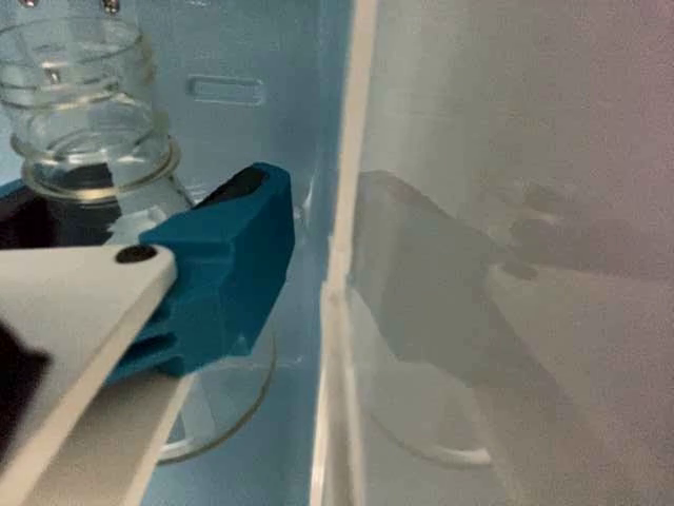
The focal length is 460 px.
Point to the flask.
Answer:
(90, 104)

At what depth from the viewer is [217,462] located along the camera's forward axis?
0.709 ft

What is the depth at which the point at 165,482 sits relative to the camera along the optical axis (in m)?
0.206

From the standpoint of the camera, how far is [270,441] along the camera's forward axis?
227mm

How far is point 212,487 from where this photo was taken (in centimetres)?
20.8
